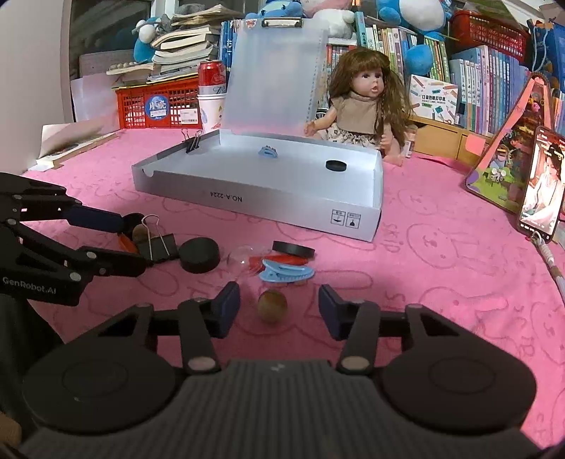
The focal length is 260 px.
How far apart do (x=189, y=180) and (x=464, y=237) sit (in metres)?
0.32

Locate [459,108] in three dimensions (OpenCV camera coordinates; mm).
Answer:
(411, -267, 455)

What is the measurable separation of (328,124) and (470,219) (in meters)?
0.34

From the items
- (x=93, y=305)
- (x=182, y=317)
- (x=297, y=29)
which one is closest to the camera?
(x=182, y=317)

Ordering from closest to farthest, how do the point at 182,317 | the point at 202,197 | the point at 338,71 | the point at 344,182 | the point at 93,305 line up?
the point at 182,317 → the point at 93,305 → the point at 202,197 → the point at 344,182 → the point at 338,71

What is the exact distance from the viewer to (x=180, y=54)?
1.838 feet

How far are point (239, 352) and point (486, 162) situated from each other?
17.80 inches

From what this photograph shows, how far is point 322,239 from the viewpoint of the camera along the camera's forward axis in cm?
24.3

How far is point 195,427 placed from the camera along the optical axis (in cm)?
3.6

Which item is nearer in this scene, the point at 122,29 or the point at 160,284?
the point at 160,284

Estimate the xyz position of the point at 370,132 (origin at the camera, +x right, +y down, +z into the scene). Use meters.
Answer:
(0.182, -0.185, 0.481)

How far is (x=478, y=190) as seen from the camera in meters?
0.36

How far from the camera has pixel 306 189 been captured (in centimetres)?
33.0

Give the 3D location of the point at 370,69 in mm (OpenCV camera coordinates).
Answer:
(170, -292, 413)

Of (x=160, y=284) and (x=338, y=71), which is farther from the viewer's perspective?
(x=338, y=71)

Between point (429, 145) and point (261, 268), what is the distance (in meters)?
0.52

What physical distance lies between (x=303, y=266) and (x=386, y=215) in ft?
0.46

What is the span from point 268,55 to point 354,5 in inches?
11.77

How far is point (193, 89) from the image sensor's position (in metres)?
0.61

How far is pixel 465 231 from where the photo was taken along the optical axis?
26.6 centimetres

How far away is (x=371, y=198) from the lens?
12.47 inches

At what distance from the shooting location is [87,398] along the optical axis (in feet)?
0.12

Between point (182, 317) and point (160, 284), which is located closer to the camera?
point (182, 317)
